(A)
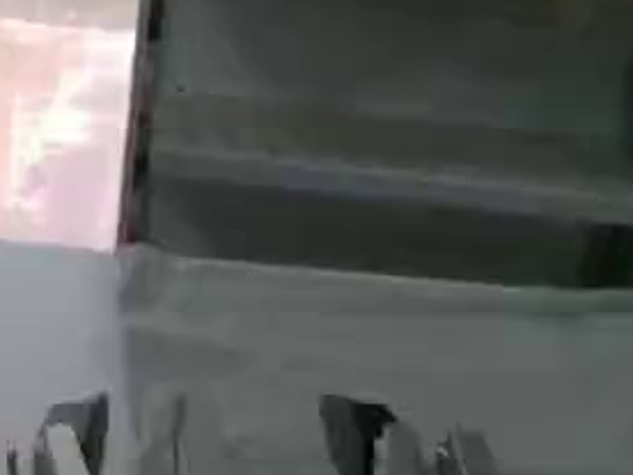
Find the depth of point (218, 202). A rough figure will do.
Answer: Approx. 140 centimetres.
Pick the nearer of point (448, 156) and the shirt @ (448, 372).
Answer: The shirt @ (448, 372).
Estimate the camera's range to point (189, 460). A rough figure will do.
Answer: Approx. 29 centimetres.
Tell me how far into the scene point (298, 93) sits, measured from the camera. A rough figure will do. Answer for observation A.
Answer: Approx. 141 centimetres.
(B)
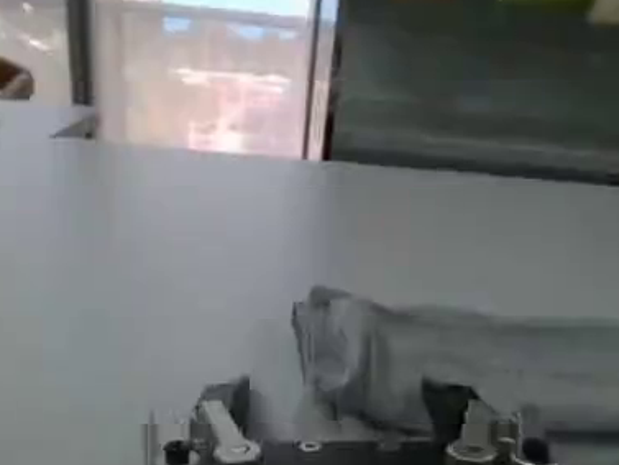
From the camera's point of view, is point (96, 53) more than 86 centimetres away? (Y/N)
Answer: Y.
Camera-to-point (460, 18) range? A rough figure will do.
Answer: Approx. 145 centimetres.
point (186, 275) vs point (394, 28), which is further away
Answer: Point (394, 28).
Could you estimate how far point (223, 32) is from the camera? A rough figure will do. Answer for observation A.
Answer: Approx. 134 centimetres.
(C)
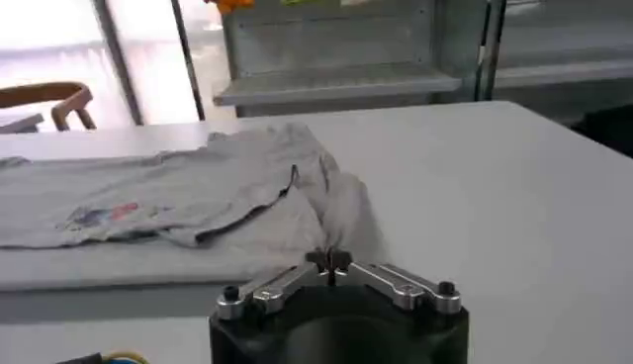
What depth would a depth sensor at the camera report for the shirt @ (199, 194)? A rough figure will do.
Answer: Approx. 39 centimetres.
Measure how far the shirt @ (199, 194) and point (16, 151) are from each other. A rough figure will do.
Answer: Approx. 50 centimetres.
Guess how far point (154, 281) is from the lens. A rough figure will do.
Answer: Approx. 26 centimetres.
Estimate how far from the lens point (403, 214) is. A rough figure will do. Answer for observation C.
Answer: Approx. 33 centimetres.
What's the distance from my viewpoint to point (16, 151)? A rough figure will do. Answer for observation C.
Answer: Approx. 62 centimetres.
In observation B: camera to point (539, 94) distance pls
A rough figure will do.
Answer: Approx. 153 centimetres.
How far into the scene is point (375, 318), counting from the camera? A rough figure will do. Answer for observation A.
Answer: Approx. 46 centimetres.
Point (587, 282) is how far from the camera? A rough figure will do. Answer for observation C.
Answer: Approx. 24 centimetres.
